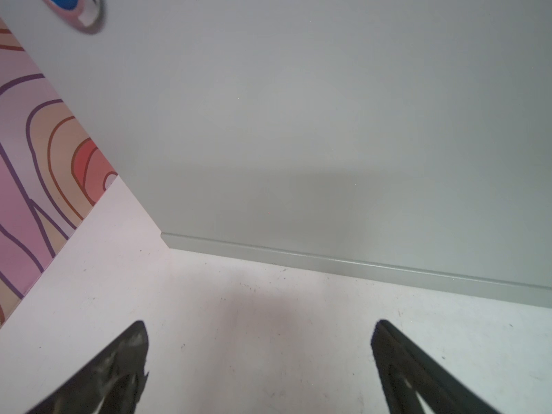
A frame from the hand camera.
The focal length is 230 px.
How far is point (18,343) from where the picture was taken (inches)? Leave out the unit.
6.7
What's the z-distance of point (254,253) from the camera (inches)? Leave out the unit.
7.5
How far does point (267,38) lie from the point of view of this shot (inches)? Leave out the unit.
3.0
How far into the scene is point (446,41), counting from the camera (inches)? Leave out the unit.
2.8
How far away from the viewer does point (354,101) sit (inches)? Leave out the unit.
3.5
